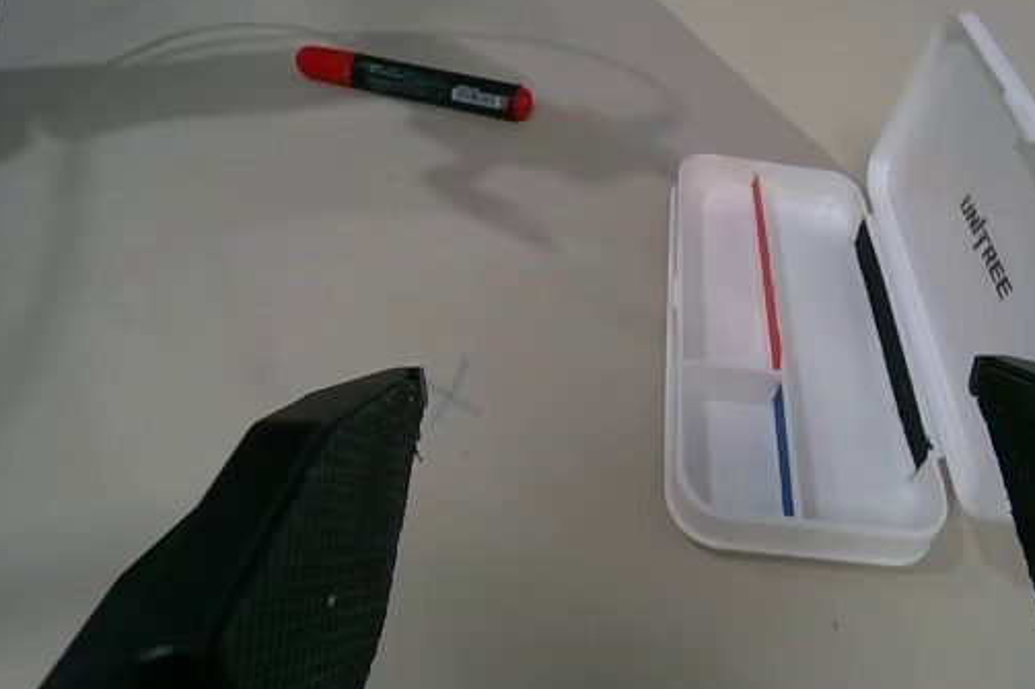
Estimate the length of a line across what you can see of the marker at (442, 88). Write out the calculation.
Actual size ≈ 12.2 cm
Edges: (296, 60), (532, 106)
Apparent size = √((532 - 296)² + (106 - 60)²) = 240 px
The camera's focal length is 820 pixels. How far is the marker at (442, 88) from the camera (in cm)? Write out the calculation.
Distance = focal length × actual size / apparent size = 820 × 12.2 / 240 = 41.7 cm
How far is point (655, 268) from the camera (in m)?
0.332
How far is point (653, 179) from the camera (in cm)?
37.8
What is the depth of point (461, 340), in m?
0.285
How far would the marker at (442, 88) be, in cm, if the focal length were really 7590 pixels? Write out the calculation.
Distance = focal length × actual size / apparent size = 7590 × 12.2 / 240 = 385.8 cm
